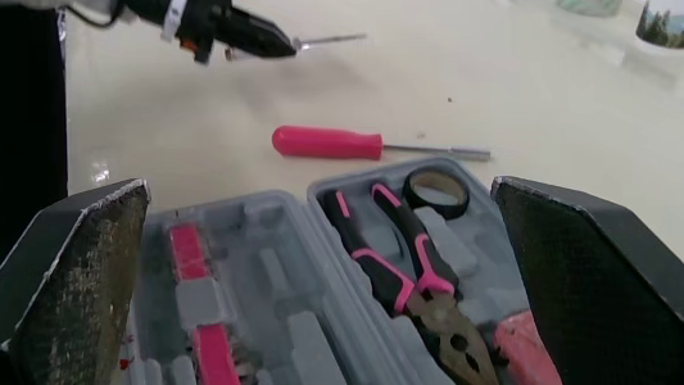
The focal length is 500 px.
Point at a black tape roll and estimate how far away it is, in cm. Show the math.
Location: (434, 177)
Edges: (406, 181), (468, 202)
Span in pixels = √((468 − 406)² + (202 − 181)²) = 65 px
Actual span ≈ 4.1 cm
Distance = focal length × actual span / span in pixels = 500 × 4.1 / 65 = 31.5 cm
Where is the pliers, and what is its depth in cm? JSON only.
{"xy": [454, 343], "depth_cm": 25.1}
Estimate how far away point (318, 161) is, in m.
0.390
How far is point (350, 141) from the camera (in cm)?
38.2
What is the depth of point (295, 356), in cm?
24.7
